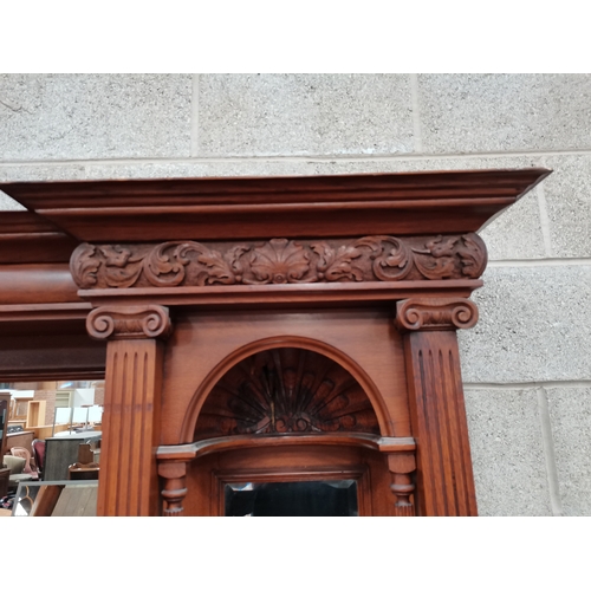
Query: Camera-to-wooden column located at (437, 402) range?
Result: The wooden column located at (437, 402) sits about 80 cm away.
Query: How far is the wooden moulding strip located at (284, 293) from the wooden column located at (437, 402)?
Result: About 28 cm apart.
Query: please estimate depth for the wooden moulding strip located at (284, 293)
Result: 81 cm.
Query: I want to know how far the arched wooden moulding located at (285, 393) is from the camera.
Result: The arched wooden moulding located at (285, 393) sits about 101 cm away.
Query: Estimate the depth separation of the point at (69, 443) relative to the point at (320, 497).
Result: The point at (69, 443) is farther by 23 cm.
